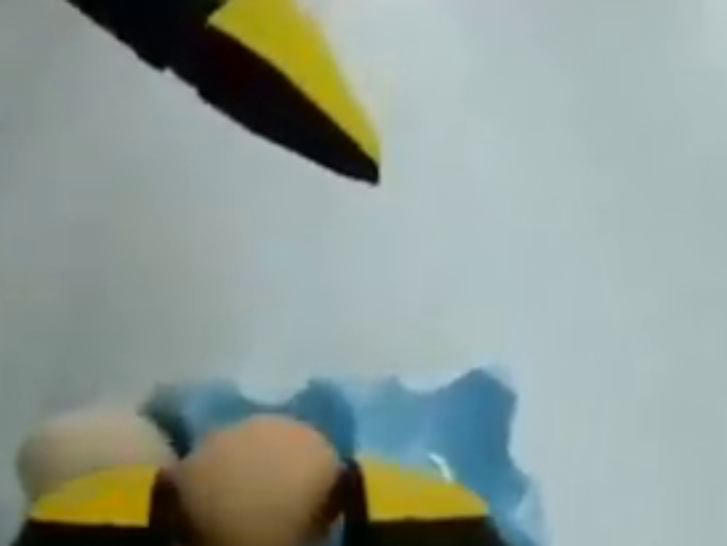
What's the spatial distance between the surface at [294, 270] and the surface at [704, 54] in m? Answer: 0.32m
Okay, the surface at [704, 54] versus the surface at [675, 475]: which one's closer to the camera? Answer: The surface at [675, 475]
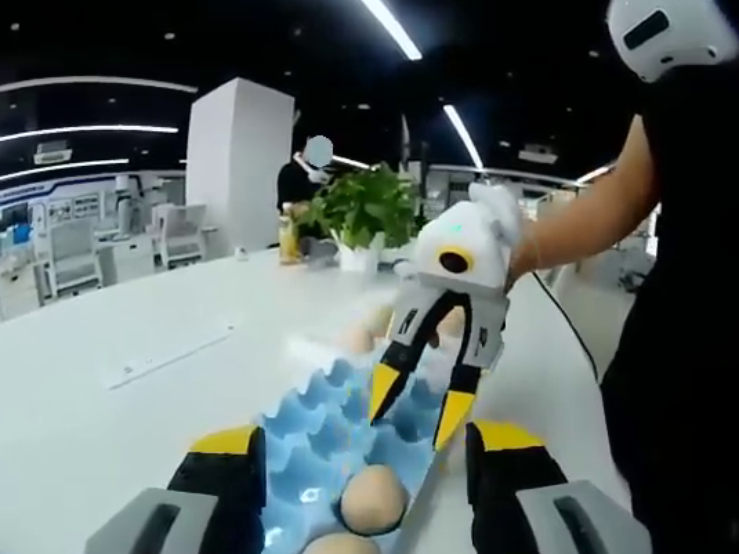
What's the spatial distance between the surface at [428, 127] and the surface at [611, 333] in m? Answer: 4.17m
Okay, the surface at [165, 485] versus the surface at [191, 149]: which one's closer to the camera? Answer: The surface at [165, 485]
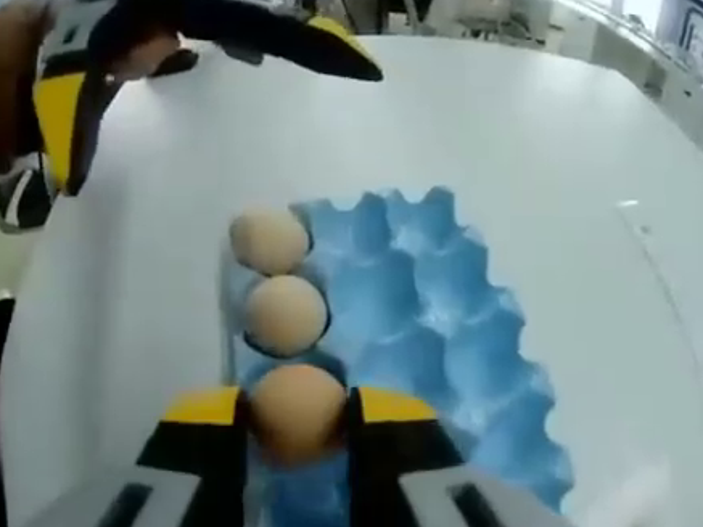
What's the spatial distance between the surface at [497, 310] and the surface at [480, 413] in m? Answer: 0.06m
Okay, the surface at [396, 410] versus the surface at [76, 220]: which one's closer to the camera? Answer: The surface at [396, 410]
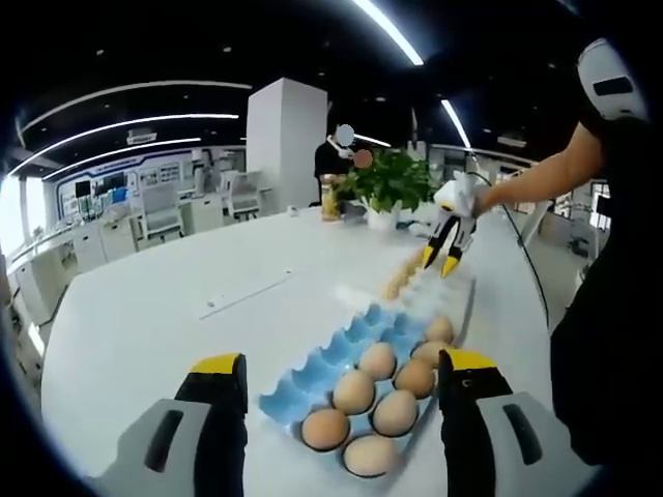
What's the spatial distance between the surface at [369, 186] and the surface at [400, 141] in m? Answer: 3.82m
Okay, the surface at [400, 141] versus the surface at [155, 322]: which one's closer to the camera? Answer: The surface at [155, 322]
